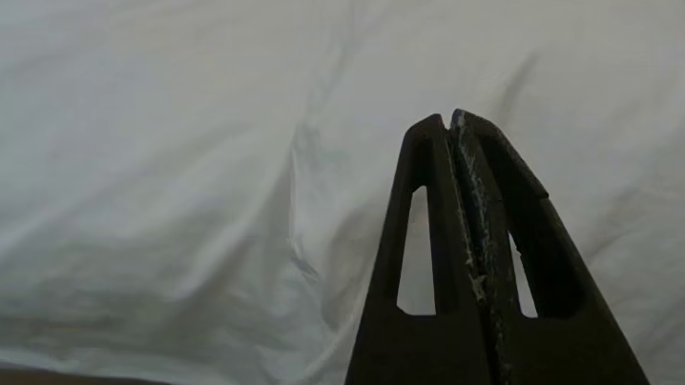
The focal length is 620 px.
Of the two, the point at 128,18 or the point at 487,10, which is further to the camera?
the point at 128,18

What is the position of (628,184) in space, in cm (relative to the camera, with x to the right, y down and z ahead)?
(17.7, -0.5, 36.3)

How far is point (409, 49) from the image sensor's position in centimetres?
40.2

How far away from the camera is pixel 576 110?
36.4cm

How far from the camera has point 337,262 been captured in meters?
0.39

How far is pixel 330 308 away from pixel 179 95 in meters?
0.23

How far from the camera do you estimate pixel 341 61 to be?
432 millimetres

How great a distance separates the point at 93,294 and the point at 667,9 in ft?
1.55

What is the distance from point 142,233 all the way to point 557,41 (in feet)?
1.06

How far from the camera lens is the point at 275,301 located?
0.50m

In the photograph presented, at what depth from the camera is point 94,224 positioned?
48.4cm

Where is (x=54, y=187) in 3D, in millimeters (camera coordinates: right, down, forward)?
(-217, -5, 503)

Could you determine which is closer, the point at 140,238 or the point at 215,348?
the point at 140,238

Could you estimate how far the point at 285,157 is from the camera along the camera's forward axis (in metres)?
0.47

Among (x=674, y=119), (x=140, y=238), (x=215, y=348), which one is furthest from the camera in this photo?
(x=215, y=348)

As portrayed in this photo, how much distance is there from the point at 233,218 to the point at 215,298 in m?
0.07

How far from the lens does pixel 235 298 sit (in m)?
0.49

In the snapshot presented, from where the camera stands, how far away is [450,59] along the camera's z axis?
15.09 inches

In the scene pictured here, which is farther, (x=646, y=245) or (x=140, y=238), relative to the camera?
(x=140, y=238)

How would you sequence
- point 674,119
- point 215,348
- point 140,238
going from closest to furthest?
1. point 674,119
2. point 140,238
3. point 215,348

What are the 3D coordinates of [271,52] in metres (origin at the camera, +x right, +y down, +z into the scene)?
(-0.059, -0.122, 0.545)

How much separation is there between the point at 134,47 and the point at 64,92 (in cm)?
7.0

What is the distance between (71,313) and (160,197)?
126 millimetres
